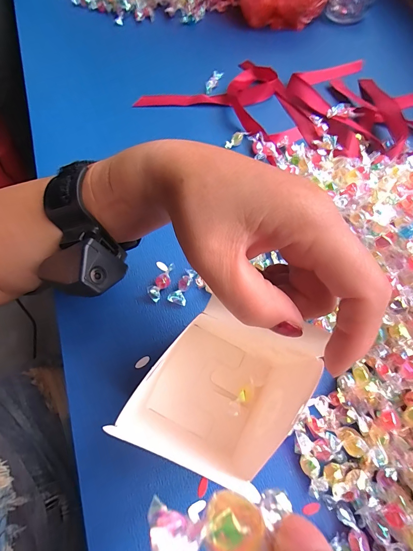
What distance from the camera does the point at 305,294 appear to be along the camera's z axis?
0.15 m

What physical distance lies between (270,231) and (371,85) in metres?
0.42

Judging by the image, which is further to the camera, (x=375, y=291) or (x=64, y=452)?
(x=64, y=452)

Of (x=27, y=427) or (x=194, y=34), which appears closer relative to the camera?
(x=27, y=427)

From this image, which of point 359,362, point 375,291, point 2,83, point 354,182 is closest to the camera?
point 375,291

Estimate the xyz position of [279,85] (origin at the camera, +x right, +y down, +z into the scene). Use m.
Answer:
(0.097, -0.254, 0.397)

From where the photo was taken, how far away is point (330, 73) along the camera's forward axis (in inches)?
16.60

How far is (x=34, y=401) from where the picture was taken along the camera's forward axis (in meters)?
0.43

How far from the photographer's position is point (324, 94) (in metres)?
0.42

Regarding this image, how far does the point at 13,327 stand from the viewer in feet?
3.65

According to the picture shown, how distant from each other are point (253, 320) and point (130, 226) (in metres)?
0.11

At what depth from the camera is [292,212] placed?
0.12 m

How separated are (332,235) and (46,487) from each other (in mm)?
429

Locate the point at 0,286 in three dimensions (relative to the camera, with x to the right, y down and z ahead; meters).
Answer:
(-0.178, 0.010, 0.257)

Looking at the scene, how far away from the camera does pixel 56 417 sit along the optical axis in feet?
1.37

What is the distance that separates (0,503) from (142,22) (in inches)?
24.84

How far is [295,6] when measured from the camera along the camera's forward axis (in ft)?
1.44

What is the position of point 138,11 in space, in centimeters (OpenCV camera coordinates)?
(-10.7, -41.8, 47.0)

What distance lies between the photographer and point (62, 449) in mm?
419

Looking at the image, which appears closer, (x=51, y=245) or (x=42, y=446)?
(x=51, y=245)

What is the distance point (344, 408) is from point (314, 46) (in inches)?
21.73

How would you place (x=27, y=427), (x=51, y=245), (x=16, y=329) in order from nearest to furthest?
(x=51, y=245) < (x=27, y=427) < (x=16, y=329)

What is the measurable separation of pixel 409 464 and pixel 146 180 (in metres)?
0.26
